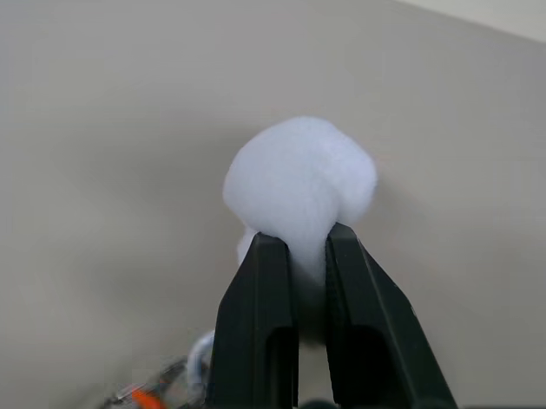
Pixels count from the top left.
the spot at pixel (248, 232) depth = 8.9cm.
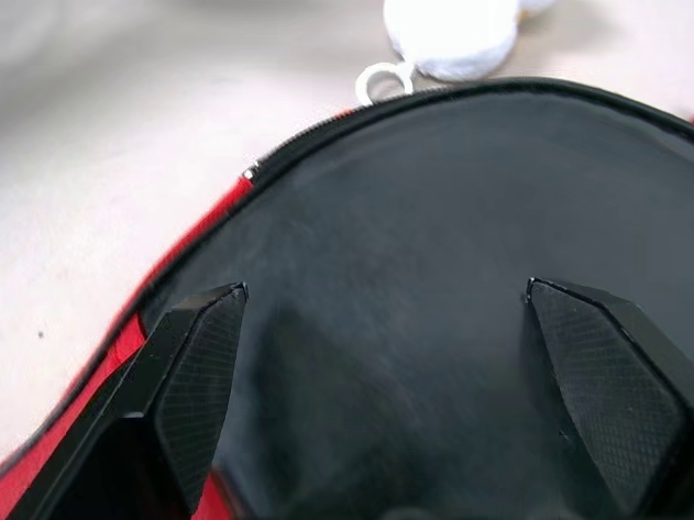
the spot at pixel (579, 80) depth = 15.9cm.
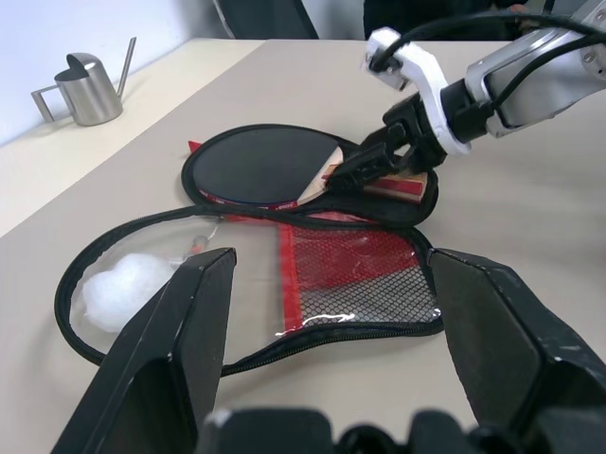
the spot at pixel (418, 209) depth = 32.3cm.
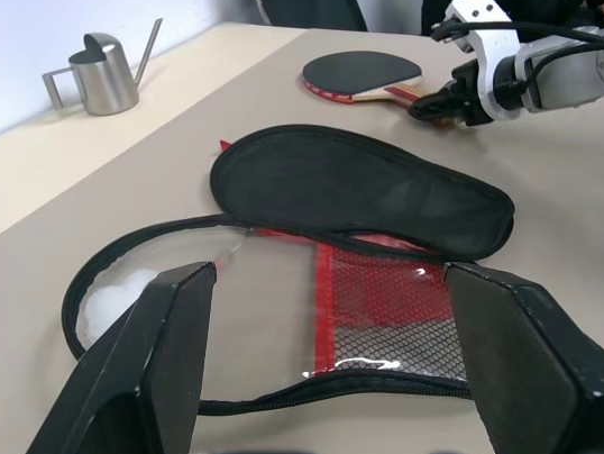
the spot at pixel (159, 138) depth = 49.7cm.
